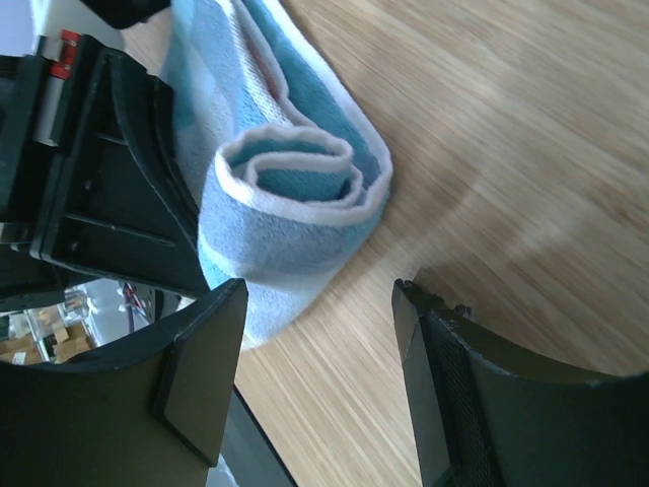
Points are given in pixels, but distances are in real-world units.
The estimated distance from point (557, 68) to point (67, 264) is 20.3 centimeters.
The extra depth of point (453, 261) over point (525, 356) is 5.0 centimeters.
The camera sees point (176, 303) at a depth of 37.1 centimeters.
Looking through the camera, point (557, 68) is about 9.5 centimeters away.
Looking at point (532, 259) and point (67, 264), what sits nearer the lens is point (532, 259).
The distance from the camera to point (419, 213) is 13.7 centimeters.
